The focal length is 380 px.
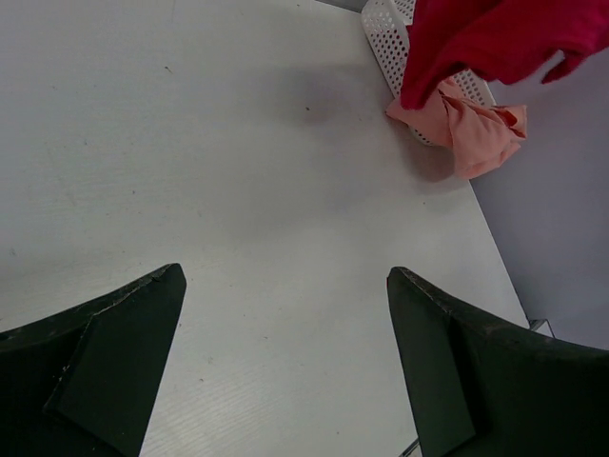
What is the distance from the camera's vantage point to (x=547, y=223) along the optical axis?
0.741 meters

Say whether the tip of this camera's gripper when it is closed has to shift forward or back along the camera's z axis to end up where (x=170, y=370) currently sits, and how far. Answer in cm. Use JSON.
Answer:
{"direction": "forward", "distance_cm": 18.9}

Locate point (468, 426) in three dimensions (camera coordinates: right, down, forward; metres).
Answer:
(0.037, 0.041, 0.079)

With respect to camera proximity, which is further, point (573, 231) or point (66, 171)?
point (573, 231)

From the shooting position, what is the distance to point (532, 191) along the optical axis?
74.9cm

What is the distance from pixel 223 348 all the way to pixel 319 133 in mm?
334

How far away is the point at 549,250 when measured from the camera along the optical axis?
0.748 m

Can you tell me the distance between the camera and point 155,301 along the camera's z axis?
12.3 centimetres

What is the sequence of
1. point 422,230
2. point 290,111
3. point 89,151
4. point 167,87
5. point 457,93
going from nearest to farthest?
point 89,151, point 167,87, point 290,111, point 422,230, point 457,93

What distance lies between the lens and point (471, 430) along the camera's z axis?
78 millimetres

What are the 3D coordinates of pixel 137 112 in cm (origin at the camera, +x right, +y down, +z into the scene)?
(-17.0, -12.7, 39.4)

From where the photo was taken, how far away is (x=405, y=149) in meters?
0.673

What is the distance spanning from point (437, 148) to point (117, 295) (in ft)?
2.413

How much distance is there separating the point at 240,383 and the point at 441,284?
1.274 ft

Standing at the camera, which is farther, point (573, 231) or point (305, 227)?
point (573, 231)

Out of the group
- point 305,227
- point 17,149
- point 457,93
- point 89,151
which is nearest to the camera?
point 17,149

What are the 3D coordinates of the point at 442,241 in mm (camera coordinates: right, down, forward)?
(256, 16, 655)

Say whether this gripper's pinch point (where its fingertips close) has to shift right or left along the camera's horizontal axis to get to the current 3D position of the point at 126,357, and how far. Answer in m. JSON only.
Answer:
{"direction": "left", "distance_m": 0.042}

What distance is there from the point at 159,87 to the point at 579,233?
77.0 cm

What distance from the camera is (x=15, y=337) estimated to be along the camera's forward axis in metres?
0.078

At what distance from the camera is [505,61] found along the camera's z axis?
326 mm

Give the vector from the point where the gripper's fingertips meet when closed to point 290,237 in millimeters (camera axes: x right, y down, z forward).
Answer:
(-3, -10, 315)

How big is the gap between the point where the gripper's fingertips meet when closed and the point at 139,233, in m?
0.257

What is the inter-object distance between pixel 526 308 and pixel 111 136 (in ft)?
2.784

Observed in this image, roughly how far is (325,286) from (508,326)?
389mm

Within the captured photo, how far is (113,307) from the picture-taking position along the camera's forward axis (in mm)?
98
